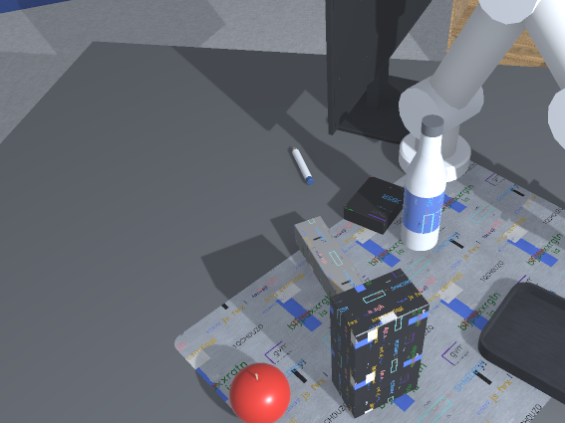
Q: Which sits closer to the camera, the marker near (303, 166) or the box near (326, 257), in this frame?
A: box
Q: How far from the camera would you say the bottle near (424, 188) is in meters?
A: 0.878
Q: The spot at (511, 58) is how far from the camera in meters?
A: 2.723
